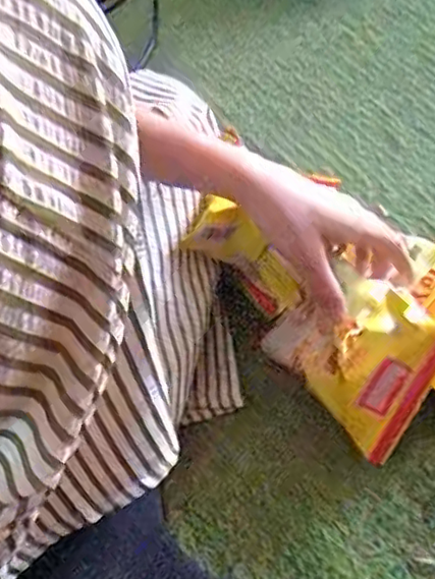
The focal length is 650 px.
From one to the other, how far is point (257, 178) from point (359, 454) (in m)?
0.231

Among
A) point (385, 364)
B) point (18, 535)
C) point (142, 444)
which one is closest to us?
point (18, 535)

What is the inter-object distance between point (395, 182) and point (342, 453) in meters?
0.280

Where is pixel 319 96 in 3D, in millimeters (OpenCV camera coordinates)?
(110, -209, 688)

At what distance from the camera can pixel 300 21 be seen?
74.9 cm

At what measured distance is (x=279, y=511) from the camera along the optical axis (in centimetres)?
48.7

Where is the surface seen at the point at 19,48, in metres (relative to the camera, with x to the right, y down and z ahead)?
(-0.056, -0.068, 0.180)

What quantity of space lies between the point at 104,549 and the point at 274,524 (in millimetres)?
124

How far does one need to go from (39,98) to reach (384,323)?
0.350m

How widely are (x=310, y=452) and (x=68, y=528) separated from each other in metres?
0.201

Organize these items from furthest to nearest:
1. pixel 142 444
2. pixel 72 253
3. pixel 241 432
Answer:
1. pixel 241 432
2. pixel 142 444
3. pixel 72 253

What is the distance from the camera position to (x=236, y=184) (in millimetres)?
425

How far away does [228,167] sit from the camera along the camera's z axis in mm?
420

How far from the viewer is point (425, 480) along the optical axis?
0.490 metres

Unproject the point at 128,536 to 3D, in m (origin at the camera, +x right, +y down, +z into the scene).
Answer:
(-0.063, 0.176, 0.467)

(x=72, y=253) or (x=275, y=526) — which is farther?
(x=275, y=526)

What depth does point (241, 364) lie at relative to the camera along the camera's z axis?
53.0 cm

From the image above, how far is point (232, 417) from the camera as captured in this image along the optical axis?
1.702ft

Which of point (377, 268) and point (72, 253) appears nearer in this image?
point (72, 253)

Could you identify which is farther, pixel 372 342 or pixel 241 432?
pixel 241 432

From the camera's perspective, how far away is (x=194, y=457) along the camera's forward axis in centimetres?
50.4

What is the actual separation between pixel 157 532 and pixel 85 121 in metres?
0.353

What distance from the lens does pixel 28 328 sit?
0.675 ft
